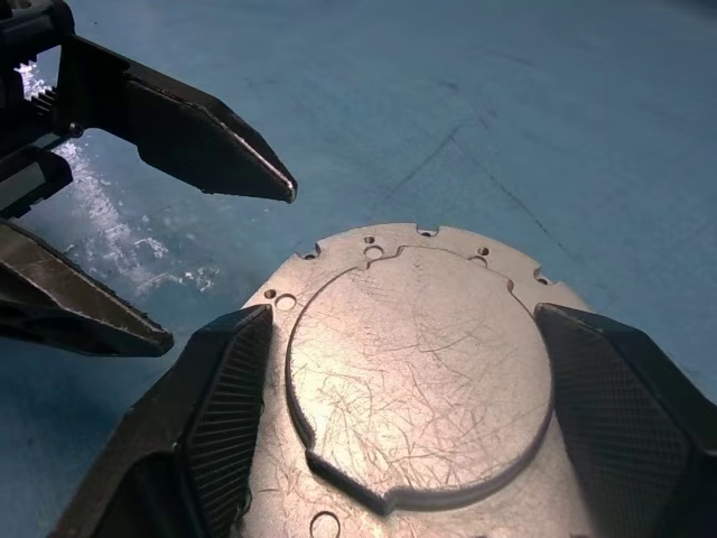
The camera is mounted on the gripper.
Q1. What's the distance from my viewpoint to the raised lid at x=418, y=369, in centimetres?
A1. 9.0 centimetres

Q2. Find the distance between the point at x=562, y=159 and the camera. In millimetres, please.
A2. 228 millimetres

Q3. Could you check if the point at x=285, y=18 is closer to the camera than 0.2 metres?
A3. no

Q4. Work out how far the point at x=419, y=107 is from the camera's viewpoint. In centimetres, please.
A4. 25.9 centimetres

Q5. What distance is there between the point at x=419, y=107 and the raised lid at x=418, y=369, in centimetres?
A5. 20.7 centimetres

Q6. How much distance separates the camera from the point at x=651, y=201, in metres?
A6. 0.209 metres

